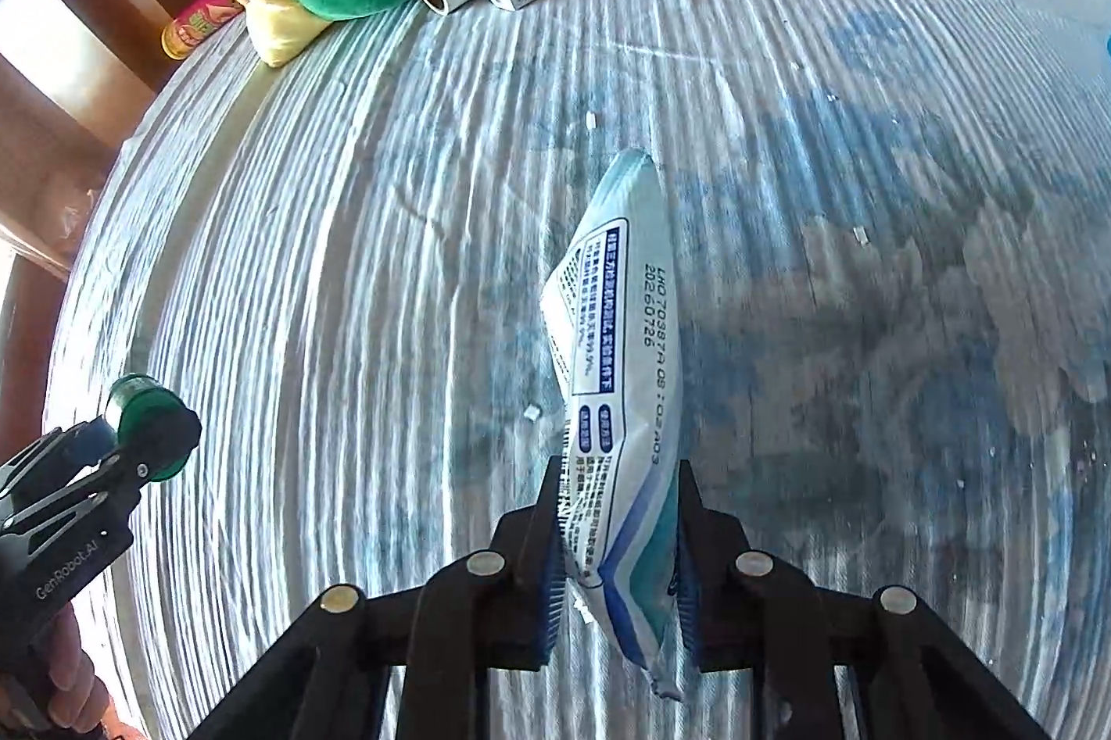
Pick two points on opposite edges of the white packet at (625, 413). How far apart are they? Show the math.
Actual size ≈ 2.2 cm
Opposite edges: (568, 417), (680, 410)
Size in pixels = √((680 - 568)² + (417 - 410)²) = 112 px
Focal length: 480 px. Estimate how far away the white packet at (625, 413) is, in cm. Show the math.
Depth = focal length · actual size / size in pixels = 480 · 2.2 / 112 = 9.4 cm
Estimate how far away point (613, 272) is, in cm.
9.3
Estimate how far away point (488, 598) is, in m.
0.07
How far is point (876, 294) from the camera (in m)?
0.15
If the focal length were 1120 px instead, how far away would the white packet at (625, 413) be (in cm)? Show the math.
Depth = focal length · actual size / size in pixels = 1120 · 2.2 / 112 = 22.0 cm
